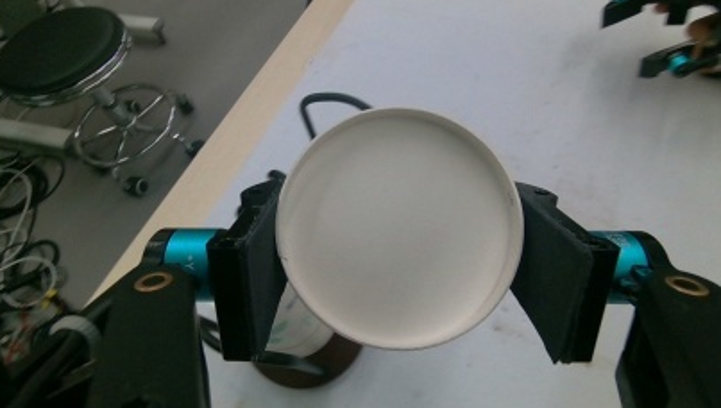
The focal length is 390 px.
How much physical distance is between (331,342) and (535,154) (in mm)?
268

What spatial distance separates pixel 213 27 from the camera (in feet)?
5.082

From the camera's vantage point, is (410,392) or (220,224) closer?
(410,392)

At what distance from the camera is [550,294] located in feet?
0.271

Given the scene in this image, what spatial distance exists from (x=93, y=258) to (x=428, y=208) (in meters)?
1.303

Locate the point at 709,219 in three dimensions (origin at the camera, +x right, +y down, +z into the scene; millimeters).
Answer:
(307, 13, 340)

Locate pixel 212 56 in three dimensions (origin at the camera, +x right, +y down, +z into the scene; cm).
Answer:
(-56.3, -55.9, 146.3)

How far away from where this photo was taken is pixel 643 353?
0.068 metres

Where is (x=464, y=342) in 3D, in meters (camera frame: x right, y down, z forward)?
(0.083, 0.112, 0.312)

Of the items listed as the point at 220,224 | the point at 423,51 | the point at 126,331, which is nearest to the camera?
the point at 126,331

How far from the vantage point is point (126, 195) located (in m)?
1.209

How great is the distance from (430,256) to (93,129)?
1550mm

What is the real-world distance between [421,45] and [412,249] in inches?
17.63

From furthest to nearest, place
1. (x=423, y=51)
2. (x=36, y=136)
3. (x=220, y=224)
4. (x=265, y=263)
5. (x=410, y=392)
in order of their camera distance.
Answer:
(x=36, y=136), (x=423, y=51), (x=220, y=224), (x=410, y=392), (x=265, y=263)

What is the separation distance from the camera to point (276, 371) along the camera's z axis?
309 millimetres

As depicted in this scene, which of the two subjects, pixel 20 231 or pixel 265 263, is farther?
pixel 20 231

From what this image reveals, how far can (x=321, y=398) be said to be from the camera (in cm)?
30.3

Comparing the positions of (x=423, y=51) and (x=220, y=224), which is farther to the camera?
(x=423, y=51)

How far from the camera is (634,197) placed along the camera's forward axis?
1.171 ft

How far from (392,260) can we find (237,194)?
0.342m

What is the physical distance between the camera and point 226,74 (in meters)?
1.407

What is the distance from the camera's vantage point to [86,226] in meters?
1.174
